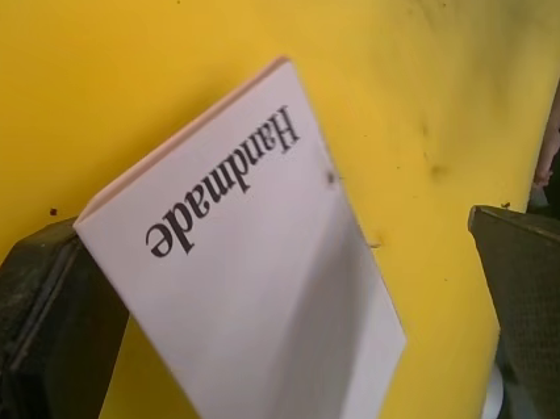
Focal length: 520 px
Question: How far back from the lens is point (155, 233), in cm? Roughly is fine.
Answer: 7

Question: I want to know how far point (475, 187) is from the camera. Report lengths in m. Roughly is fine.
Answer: 0.21

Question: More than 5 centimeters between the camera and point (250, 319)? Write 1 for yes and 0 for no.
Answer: 1

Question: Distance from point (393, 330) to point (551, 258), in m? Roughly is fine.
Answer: 0.06

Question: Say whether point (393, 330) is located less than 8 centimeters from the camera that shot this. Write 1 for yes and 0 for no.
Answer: 0

